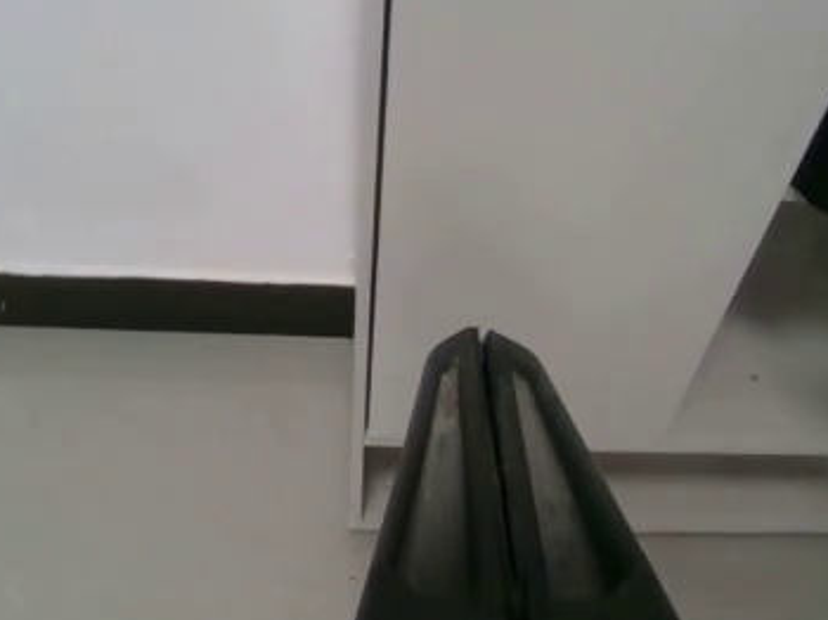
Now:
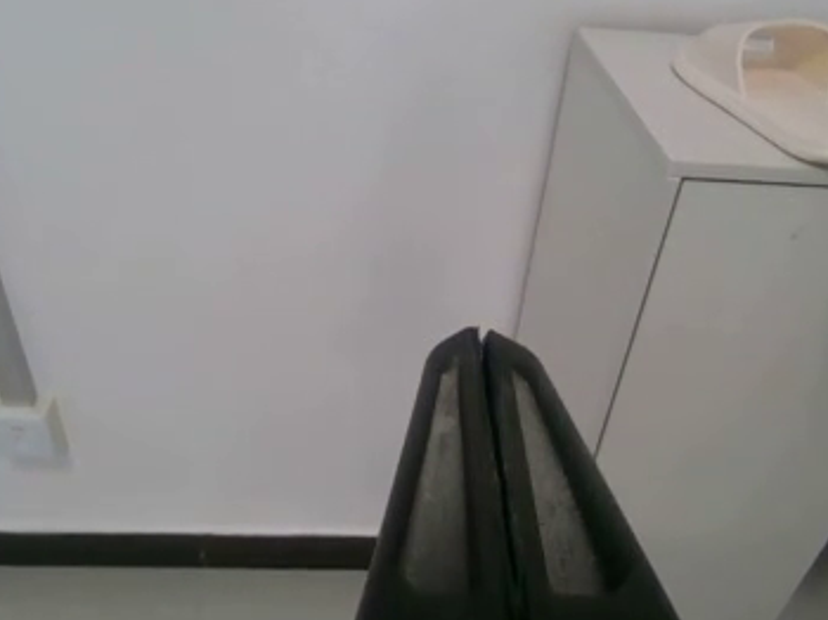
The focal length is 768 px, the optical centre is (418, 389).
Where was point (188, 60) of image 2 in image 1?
out of view
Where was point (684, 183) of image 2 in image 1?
out of view
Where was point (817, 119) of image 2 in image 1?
out of view
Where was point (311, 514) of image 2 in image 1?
[130, 245]
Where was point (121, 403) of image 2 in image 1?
out of view
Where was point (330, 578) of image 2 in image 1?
[167, 341]
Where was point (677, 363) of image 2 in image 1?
out of view
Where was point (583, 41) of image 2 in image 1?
out of view
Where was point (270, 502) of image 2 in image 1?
[70, 224]
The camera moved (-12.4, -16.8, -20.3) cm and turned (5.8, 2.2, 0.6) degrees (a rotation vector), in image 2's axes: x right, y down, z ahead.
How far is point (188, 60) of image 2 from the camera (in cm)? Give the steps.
Match in image 1: out of view, so can't triangulate
Estimated depth ≈ 49.4 cm
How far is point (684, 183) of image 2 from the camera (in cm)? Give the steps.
Match in image 1: out of view, so can't triangulate
Estimated depth ≈ 34.4 cm
